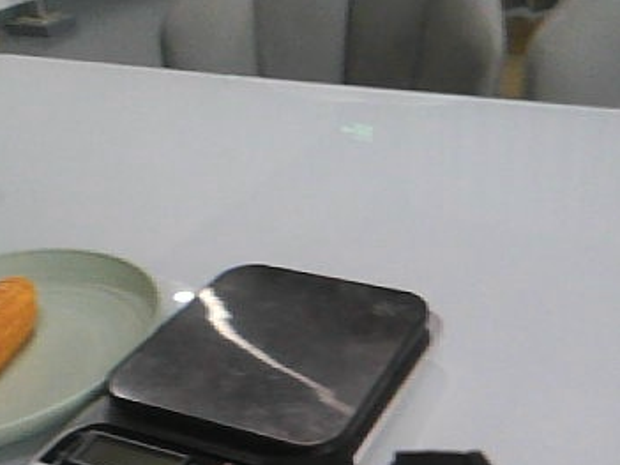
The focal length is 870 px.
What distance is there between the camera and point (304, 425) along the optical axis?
1.322 feet

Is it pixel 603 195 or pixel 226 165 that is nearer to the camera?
pixel 603 195

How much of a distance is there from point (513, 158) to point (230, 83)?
38.2 centimetres

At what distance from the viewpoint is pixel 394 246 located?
24.92 inches

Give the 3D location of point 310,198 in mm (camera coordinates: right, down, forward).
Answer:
(0, -27, 716)

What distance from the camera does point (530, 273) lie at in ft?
1.919

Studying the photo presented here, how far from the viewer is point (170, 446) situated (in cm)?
41.8

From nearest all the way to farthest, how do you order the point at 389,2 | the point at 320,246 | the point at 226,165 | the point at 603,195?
the point at 320,246 < the point at 603,195 < the point at 226,165 < the point at 389,2

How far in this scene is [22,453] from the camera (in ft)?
1.506

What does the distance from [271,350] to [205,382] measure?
40 mm

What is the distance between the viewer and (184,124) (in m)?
0.902

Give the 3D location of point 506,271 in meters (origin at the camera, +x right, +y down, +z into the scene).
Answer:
(0.134, 0.026, 0.587)

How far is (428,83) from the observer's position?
1.180m

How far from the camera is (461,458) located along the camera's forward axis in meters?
0.111

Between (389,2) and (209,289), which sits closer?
(209,289)

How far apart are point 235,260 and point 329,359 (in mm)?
200

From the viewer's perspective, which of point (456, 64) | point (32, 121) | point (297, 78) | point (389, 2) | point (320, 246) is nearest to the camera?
point (320, 246)

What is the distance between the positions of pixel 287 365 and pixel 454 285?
17.2cm

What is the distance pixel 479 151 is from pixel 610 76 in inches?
15.89

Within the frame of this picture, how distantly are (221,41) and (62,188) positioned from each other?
0.562 m

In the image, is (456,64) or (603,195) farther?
(456,64)

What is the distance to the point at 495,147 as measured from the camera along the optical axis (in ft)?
2.590

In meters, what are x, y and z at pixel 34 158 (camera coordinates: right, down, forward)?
(-0.260, -0.069, 0.845)
